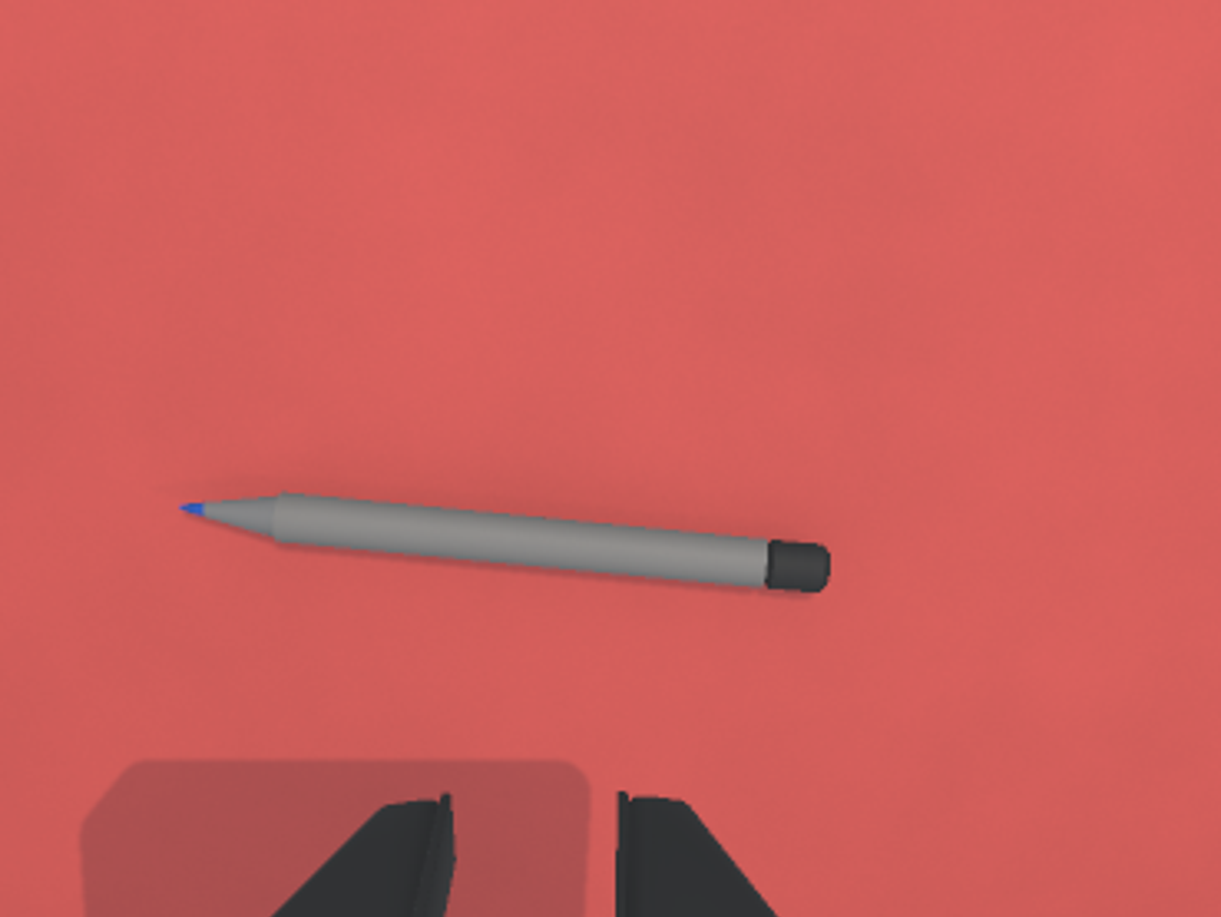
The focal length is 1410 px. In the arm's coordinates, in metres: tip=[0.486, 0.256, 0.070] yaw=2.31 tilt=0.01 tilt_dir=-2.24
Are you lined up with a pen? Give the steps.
Pen: pixel (527, 541)
Spot straight below the gripper: (576, 496)
Gap right in the picture ≈ -0.007 m
Gap up in the picture ≈ -0.005 m
Picture right, in the arm's axes = (cos(yaw), sin(yaw)) = (cos(2.31), sin(2.31)) = (-0.674, 0.739)
Picture up, in the arm's axes = (-sin(yaw), cos(yaw)) = (-0.739, -0.674)
Move = gap right × picture right + gap up × picture up = -0.007 × (-0.674, 0.739) + (-0.005) × (-0.739, -0.674) = (0.008, -0.002) m
Goal = tip + move = (0.486, 0.256) + (0.008, -0.002) = (0.494, 0.254) m
Length of the move = √(0.008² + (-0.002)²) = 0.008 m
Lined up (within 0.02 m)? 0.008 < 0.02, so yes
